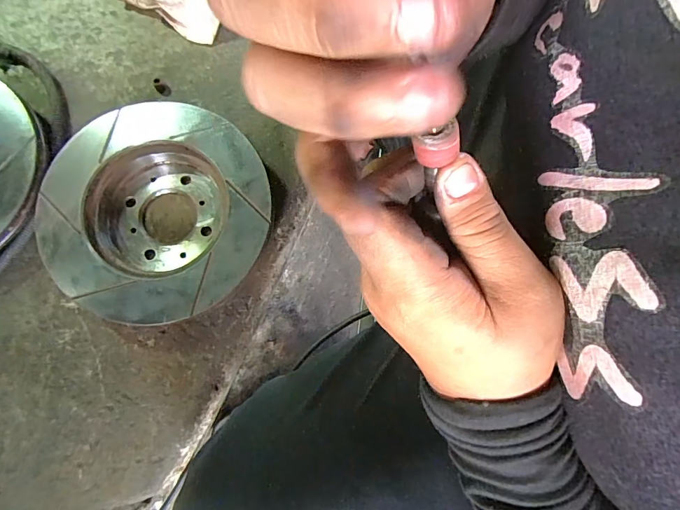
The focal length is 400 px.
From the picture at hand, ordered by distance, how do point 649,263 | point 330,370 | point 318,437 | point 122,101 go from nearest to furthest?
point 649,263, point 318,437, point 330,370, point 122,101

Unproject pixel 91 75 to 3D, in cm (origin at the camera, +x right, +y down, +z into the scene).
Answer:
(-32.5, -23.5, 52.1)

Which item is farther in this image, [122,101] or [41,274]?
[122,101]

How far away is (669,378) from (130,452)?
0.489 m

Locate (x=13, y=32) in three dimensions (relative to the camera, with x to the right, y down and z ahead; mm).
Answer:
(-436, -297, 532)

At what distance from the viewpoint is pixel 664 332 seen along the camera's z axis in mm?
122

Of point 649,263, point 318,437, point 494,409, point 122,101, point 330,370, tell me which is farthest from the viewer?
point 122,101

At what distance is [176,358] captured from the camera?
460 mm

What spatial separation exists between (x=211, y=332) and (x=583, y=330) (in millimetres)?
405

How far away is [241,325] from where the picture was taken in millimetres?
480

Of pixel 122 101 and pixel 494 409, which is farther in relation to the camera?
pixel 122 101

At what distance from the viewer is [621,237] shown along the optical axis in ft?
0.451

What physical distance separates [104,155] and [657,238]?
0.499m

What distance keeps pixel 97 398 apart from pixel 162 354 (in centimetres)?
8.3

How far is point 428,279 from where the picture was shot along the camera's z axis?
0.431 feet

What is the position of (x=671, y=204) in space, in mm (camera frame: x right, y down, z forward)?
(106, -16, 128)

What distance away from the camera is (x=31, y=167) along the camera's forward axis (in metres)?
0.458

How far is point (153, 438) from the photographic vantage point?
17.29 inches

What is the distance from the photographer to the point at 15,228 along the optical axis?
0.452m

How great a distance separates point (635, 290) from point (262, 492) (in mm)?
196

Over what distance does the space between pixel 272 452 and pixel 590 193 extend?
0.677ft

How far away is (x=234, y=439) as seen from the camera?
24.3cm

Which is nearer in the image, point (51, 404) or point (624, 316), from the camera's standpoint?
point (624, 316)
